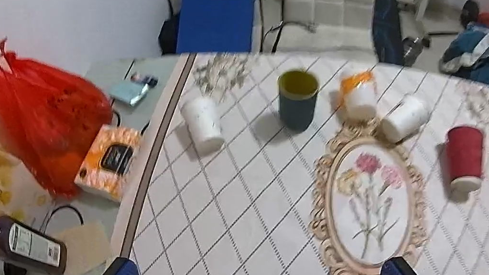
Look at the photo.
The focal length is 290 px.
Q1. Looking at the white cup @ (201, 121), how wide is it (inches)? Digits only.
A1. 2.4

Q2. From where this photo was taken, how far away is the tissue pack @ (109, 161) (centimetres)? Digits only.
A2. 49.3

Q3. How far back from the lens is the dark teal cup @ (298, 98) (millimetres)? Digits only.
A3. 467

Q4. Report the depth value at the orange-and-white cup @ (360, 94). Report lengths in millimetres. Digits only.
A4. 512

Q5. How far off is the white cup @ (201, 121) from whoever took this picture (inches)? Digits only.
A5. 20.1

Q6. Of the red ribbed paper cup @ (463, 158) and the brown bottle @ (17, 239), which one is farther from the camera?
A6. red ribbed paper cup

